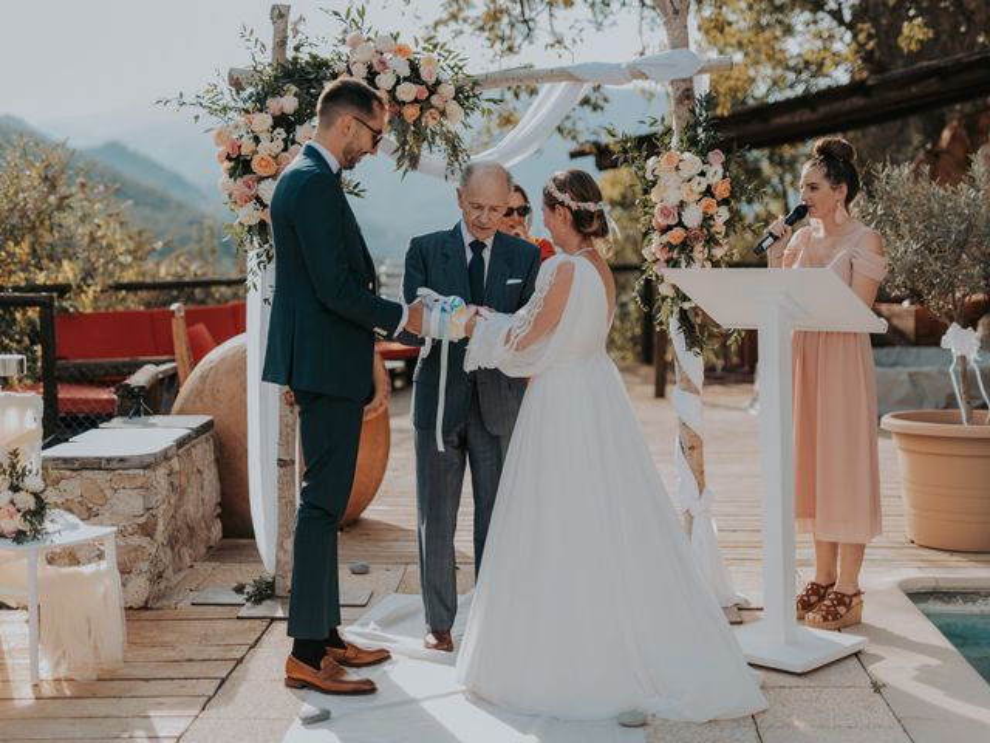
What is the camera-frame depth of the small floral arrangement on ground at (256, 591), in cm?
526.6
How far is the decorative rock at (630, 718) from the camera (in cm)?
374.2
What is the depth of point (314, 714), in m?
3.869
